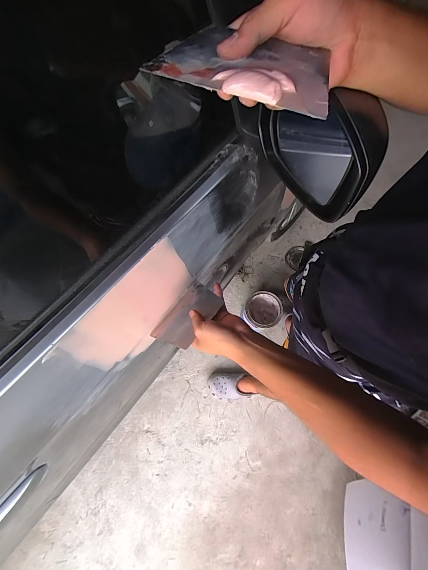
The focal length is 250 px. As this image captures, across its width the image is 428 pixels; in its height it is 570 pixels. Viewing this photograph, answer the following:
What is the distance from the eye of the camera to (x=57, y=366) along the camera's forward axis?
1.097ft

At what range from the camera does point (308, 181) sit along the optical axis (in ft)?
1.548

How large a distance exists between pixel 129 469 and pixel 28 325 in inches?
45.23

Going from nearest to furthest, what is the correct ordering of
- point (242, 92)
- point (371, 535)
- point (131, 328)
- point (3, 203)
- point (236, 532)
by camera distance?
1. point (242, 92)
2. point (131, 328)
3. point (3, 203)
4. point (371, 535)
5. point (236, 532)

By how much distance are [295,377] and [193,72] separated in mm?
339

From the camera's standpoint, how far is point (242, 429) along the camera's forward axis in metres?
1.171

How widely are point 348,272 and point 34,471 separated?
0.592m

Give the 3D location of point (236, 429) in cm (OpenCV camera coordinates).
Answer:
(10.5, 67.7, 117.2)

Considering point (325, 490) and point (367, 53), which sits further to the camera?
point (325, 490)

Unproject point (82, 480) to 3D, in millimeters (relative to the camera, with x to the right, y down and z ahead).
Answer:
(-583, 869, 1110)

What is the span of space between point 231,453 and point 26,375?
1109 millimetres

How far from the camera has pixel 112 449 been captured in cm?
114.6

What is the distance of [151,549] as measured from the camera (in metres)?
1.051

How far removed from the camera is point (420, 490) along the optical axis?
0.726 feet

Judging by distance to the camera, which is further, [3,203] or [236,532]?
[236,532]

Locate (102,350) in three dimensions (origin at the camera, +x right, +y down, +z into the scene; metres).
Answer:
(-0.172, 0.102, 0.386)

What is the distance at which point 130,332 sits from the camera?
426mm

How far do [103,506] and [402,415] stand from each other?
133.9 cm

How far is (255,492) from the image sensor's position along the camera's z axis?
110.3 centimetres

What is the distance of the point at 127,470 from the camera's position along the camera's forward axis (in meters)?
1.124

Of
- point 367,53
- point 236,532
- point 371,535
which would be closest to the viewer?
point 367,53

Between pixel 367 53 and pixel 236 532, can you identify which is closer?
pixel 367 53

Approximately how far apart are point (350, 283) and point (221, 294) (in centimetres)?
22.6
